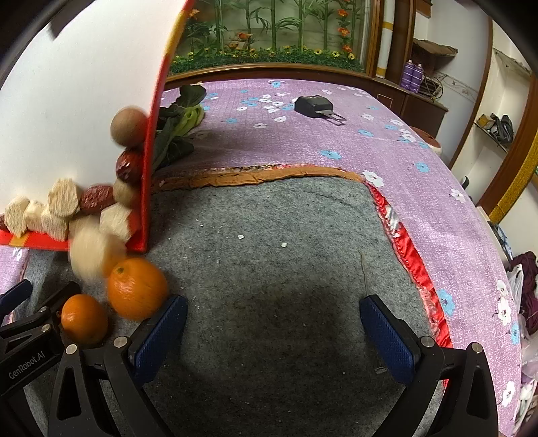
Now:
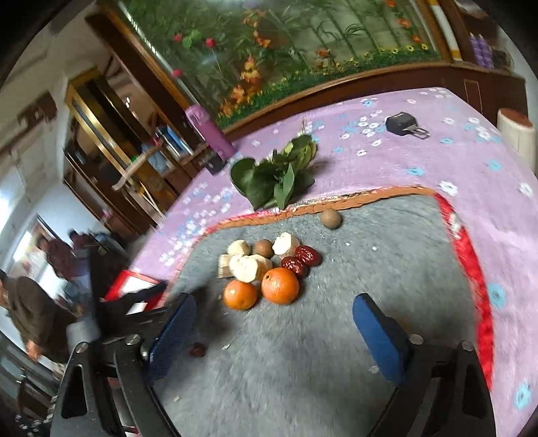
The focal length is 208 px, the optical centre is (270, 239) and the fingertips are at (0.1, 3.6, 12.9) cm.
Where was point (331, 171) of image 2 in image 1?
[218, 140]
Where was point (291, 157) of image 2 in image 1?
[172, 112]
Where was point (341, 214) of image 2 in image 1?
[229, 192]
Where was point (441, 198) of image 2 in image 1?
[371, 187]
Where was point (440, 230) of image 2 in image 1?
[375, 225]
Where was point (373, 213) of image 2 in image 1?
[277, 194]
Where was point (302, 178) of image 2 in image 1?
[179, 146]
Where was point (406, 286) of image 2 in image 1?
[339, 301]
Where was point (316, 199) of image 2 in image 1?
[195, 170]
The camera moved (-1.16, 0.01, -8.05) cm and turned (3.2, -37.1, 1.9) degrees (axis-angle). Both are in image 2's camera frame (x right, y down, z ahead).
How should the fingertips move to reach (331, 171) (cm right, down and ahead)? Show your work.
Same point in image 1: (218, 140)
Lens distortion: too large to triangulate
Estimated depth ≈ 31.3 cm
Right of the camera ≈ 9.9 cm
Down from the camera ≈ -11.0 cm
Offset = (right, down, depth) - fingertips = (9.9, -11.0, 31.3) - (0.1, 3.6, 12.9) = (9.8, -14.6, 18.4) cm
Between the fingers? no
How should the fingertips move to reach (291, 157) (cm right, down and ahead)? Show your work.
Same point in image 1: (172, 112)
Lens distortion: too large to triangulate
Estimated depth ≈ 27.7 cm
Right of the camera ≈ 2.9 cm
Down from the camera ≈ -11.7 cm
Offset = (right, down, depth) - fingertips = (2.9, -11.7, 27.7) - (0.1, 3.6, 12.9) = (2.8, -15.3, 14.8) cm
Between the fingers? no
